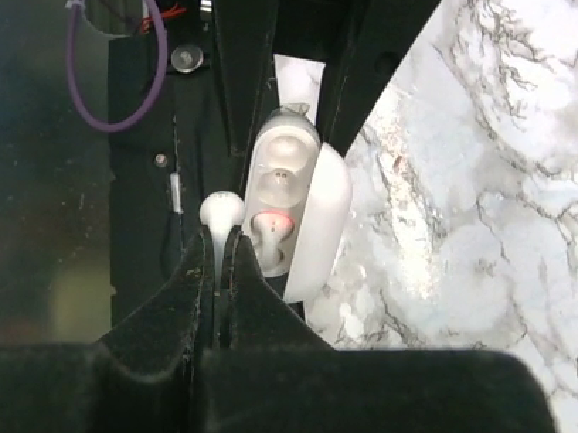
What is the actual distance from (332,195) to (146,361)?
0.394 ft

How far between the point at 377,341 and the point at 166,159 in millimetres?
231

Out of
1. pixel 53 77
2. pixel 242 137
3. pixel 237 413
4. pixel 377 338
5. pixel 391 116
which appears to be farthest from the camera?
pixel 53 77

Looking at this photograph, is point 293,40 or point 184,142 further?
point 184,142

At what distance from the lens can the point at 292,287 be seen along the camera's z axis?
20.8cm

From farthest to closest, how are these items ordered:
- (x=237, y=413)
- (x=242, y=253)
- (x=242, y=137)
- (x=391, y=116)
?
(x=391, y=116)
(x=242, y=137)
(x=242, y=253)
(x=237, y=413)

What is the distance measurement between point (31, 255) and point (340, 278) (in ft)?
0.87

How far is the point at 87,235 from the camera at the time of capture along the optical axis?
0.47 metres

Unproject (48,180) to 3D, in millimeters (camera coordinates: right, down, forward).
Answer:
(-217, -32, 487)

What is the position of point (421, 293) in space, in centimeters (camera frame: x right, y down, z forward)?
(10.1, 5.8, 44.0)

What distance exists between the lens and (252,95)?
7.43 inches

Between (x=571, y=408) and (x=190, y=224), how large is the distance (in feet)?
1.02

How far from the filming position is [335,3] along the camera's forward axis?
190mm

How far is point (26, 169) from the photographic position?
49.2 cm

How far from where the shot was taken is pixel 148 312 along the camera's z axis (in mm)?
92

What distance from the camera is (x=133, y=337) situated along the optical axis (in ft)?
0.26

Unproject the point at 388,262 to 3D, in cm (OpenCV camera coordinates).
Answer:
(7.8, 3.5, 44.8)

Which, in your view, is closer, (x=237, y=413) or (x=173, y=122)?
(x=237, y=413)

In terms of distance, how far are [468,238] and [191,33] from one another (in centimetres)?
30.5

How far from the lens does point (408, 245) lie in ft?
1.48

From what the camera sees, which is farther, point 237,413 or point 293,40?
point 293,40

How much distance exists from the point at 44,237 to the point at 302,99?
25.7 centimetres

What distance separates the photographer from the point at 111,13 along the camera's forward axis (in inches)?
20.76
